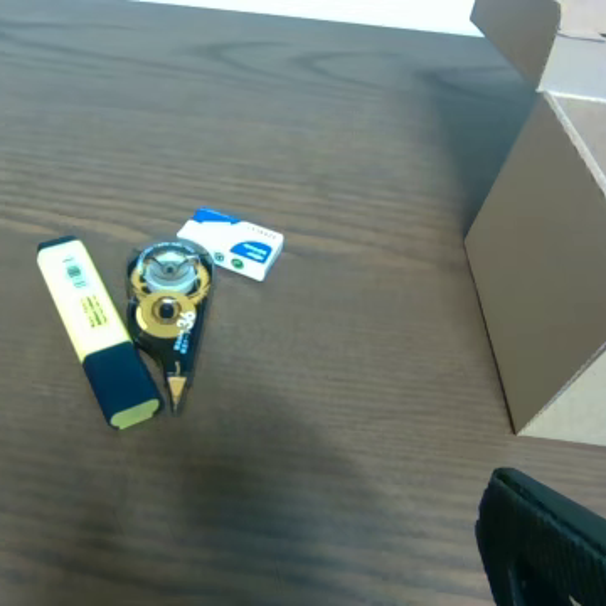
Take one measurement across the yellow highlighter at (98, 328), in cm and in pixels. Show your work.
True span ≈ 2.4 cm
Endpoints: (72, 341), (120, 319)
Span in the image = √((120 - 72)² + (341 - 319)²) = 53 px
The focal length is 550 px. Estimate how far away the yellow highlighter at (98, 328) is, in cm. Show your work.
Distance from the camera = focal length × true span / span in the image = 550 × 2.4 / 53 = 24.9 cm
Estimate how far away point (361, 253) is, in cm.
32.4
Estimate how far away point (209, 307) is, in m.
0.29
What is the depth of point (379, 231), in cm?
33.9
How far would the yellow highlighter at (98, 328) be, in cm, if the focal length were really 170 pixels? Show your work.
Distance from the camera = focal length × true span / span in the image = 170 × 2.4 / 53 = 7.7 cm
